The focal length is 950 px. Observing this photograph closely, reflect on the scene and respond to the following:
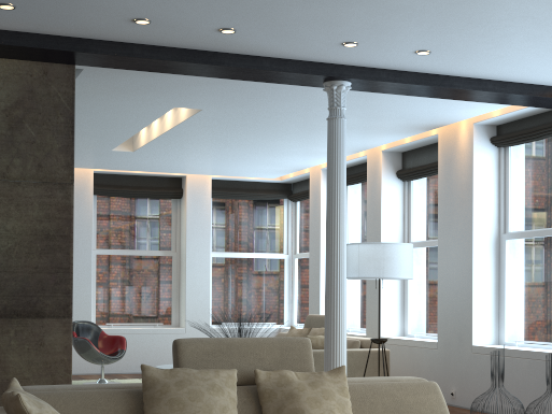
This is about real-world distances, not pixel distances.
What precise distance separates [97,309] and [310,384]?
970 cm

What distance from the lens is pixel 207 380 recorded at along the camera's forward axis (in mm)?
4805

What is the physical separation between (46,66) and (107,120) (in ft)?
9.49

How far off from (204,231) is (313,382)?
9.70 m

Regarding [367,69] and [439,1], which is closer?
[439,1]

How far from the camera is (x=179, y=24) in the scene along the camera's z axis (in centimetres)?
651

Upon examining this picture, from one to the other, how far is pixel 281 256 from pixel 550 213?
654 centimetres

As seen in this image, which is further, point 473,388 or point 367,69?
point 473,388

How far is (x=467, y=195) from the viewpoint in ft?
33.3

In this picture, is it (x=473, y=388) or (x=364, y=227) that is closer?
(x=473, y=388)

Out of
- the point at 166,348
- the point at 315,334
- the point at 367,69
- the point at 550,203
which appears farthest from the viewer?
the point at 166,348

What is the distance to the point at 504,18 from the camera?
6.37 metres

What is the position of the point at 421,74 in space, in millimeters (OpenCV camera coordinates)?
(1177, -1067, 7864)

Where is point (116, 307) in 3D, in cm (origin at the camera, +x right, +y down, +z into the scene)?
(-241, 152, 1435)

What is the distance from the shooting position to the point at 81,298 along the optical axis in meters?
13.8

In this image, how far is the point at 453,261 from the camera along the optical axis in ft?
33.9

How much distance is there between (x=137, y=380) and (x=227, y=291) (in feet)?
8.89

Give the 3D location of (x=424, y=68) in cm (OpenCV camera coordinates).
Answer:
(118, -110, 772)

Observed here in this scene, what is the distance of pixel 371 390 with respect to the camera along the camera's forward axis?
5258mm

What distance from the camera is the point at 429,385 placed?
17.8ft

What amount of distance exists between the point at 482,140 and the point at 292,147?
2570 mm

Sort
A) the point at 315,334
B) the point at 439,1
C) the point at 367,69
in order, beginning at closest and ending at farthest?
the point at 439,1, the point at 367,69, the point at 315,334

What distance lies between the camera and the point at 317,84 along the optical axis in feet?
25.7
